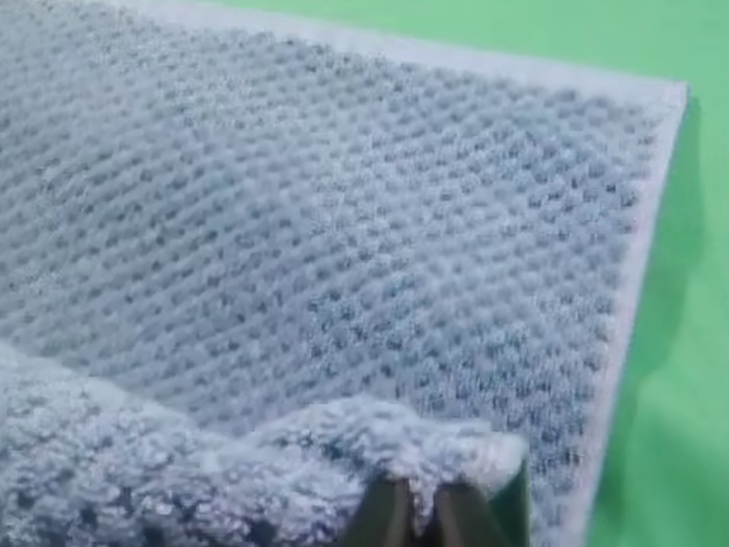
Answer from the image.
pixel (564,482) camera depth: 11 inches
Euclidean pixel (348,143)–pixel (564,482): 5 inches
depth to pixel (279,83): 14 inches
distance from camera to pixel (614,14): 14 inches
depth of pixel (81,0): 15 inches
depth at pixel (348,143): 13 inches
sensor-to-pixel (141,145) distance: 13 inches
